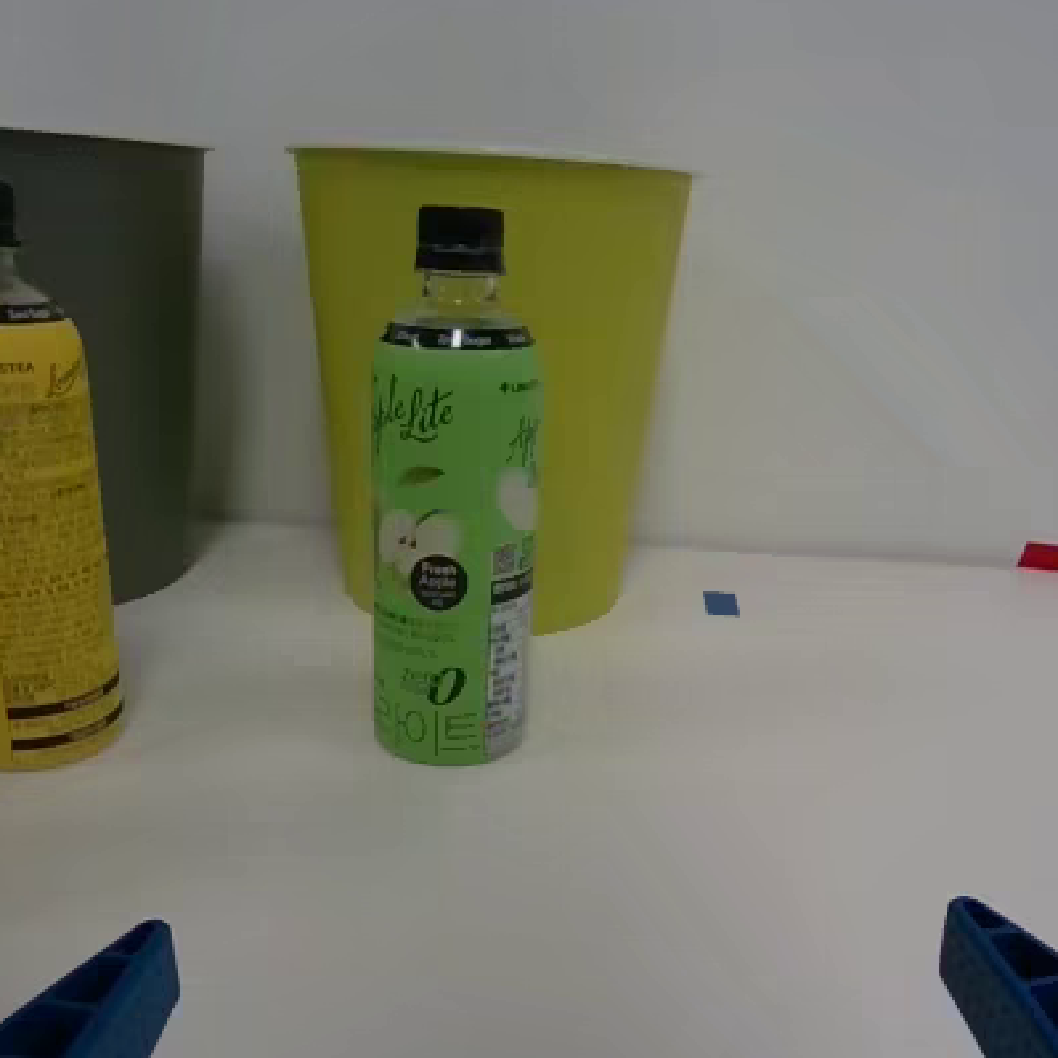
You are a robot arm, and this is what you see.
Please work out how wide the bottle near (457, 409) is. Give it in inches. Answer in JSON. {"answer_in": 2.3}
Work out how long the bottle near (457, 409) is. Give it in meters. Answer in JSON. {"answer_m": 0.206}
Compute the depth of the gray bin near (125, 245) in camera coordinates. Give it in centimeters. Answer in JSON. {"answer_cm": 48.8}
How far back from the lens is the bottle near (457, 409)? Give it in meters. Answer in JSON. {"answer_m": 0.356}
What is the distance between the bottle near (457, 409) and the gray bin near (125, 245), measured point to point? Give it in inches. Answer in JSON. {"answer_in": 9.5}
